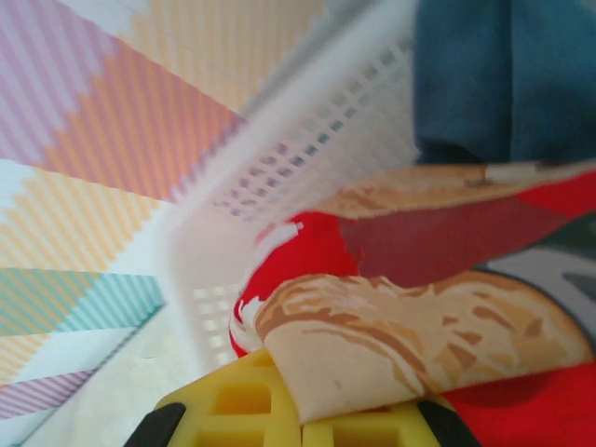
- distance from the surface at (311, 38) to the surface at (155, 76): 0.10 meters
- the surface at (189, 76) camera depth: 0.21 meters
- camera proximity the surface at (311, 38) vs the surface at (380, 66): the surface at (380, 66)
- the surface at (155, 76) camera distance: 0.20 meters
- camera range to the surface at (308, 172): 0.25 meters
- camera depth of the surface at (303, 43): 0.23 meters
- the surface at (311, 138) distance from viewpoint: 0.22 meters
